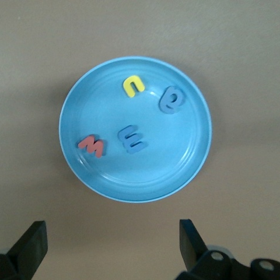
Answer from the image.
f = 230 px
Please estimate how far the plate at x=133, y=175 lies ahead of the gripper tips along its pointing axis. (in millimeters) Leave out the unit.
165
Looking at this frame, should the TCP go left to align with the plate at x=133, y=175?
No.
